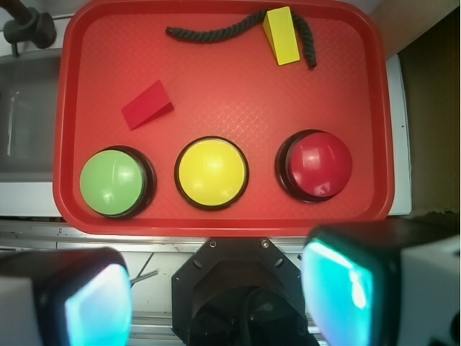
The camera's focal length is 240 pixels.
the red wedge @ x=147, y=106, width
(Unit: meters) Approximately 0.034 m
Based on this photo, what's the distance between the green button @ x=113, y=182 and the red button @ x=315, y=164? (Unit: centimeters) Approximately 22.0 cm
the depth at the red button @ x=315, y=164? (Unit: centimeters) Approximately 25.7 cm
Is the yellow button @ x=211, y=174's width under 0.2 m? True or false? True
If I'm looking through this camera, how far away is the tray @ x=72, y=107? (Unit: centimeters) Approximately 29.1 cm
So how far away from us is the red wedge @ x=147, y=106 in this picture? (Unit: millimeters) Approximately 283 mm
